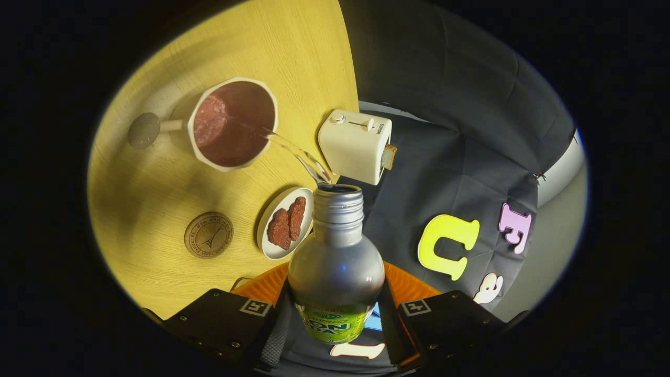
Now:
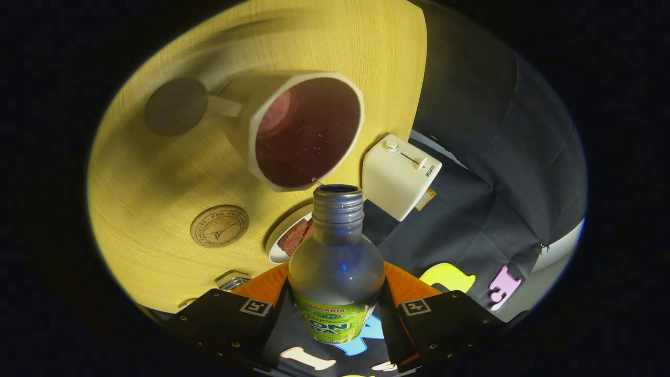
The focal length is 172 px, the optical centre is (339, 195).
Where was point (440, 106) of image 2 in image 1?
[380, 71]
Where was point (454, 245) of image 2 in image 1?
[442, 195]
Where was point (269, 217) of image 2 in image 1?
[249, 215]
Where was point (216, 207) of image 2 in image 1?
[198, 217]
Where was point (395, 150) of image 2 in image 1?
[343, 121]
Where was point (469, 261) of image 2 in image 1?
[464, 207]
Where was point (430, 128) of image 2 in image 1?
[380, 95]
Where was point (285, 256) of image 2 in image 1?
[280, 251]
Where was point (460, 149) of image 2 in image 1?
[414, 106]
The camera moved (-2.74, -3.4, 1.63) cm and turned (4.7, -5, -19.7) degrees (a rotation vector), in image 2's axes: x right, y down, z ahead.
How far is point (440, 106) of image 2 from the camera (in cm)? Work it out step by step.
In image 1: (380, 71)
Lens distortion: too large to triangulate
Depth ≈ 66.8 cm
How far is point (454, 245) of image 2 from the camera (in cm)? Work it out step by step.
In image 1: (442, 195)
Lens distortion: too large to triangulate
Depth ≈ 63.0 cm
